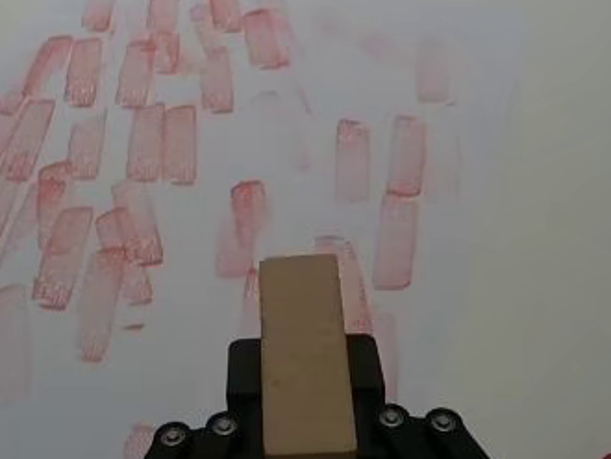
[request] As seen in the photo, which lies farther from the camera: the spot at pixel (478, 330) or the spot at pixel (591, 136)?
[reply] The spot at pixel (591, 136)
[request] Looking at this photo, what's the depth of the stamp at (308, 372)? Give it in cm. Round it.
[reply] Approx. 15 centimetres
[request] distance from camera to the spot at pixel (561, 310)? Give it in cm. Round it.
[reply] Approx. 24 centimetres
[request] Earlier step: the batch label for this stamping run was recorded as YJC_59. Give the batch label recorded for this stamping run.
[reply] YJC_59
[request] Distance, the stamp at (308, 372) to the spot at pixel (491, 293)? Give it in cm. Round it.
[reply] Approx. 10 centimetres
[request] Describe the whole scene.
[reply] A black gripper holds a tan rectangular block over a white surface. The surface is covered with many faded red rectangular marks, mostly on the left and in the middle. A pale area on the right is free of marks, and a bit of something red shows in the bottom right corner.
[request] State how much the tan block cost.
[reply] Can't tell from the photo.
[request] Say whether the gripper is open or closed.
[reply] The gripper is closed around a tan block.
